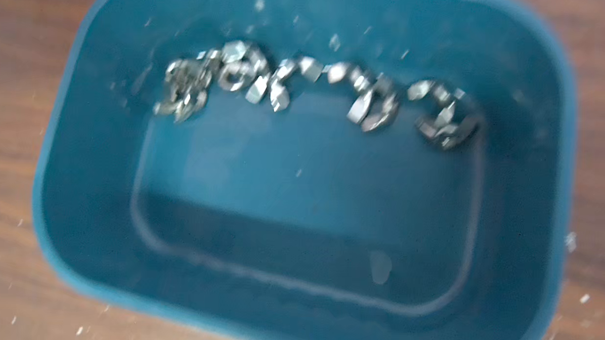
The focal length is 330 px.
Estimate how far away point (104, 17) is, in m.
0.189
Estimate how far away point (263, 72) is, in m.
0.223
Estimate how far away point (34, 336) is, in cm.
23.0
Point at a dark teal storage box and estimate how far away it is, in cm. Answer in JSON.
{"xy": [221, 222], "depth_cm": 22.2}
